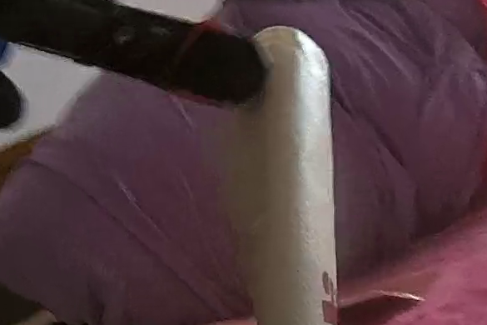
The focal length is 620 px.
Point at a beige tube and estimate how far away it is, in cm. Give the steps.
Pixel: (294, 260)
Opposite edges: (246, 276), (336, 272)
Size in pixels = √((336 − 246)² + (276 − 272)²) = 90 px
Real size ≈ 1.9 cm
Depth = focal length × real size / size in pixels = 620 × 1.9 / 90 = 13.1 cm
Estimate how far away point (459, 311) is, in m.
0.51
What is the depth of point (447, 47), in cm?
87.4
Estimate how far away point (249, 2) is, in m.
0.95
